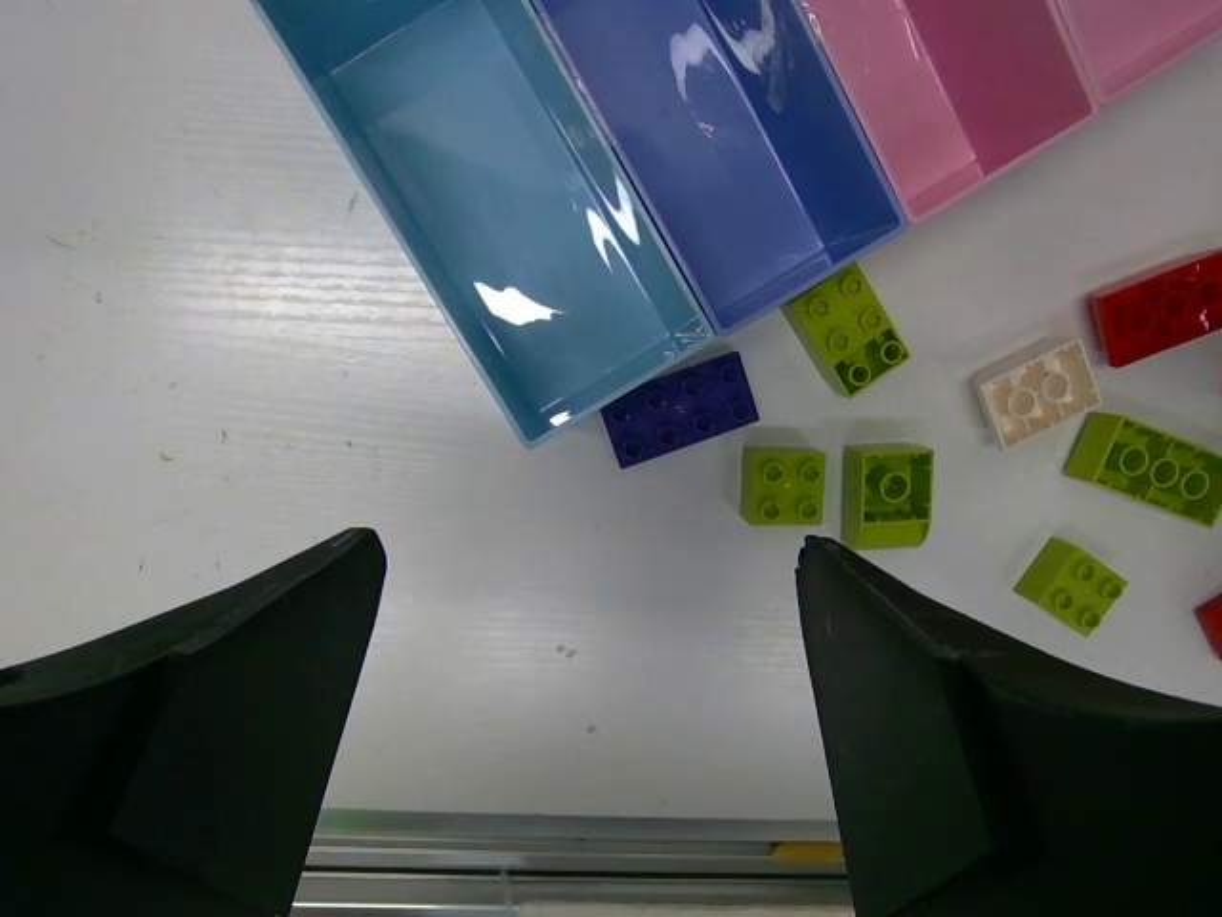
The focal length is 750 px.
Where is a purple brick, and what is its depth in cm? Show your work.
Pixel: (682, 407)
Opposite edges: (610, 434), (750, 384)
Size in the image = sqrt((750 - 610)**2 + (434 - 384)**2) = 149 px
True size ~ 6.3 cm
Depth = focal length * true size / size in the image = 750 * 6.3 / 149 = 31.7 cm
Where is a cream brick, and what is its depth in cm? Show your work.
Pixel: (1037, 390)
Opposite edges: (984, 414), (1088, 365)
Size in the image = sqrt((1088 - 984)**2 + (414 - 365)**2) = 115 px
True size ~ 5.1 cm
Depth = focal length * true size / size in the image = 750 * 5.1 / 115 = 33.3 cm
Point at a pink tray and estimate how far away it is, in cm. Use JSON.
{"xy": [955, 77], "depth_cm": 29.7}
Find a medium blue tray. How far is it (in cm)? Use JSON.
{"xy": [707, 134], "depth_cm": 30.4}
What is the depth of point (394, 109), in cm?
29.4
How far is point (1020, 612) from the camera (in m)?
0.354
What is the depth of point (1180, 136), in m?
0.320
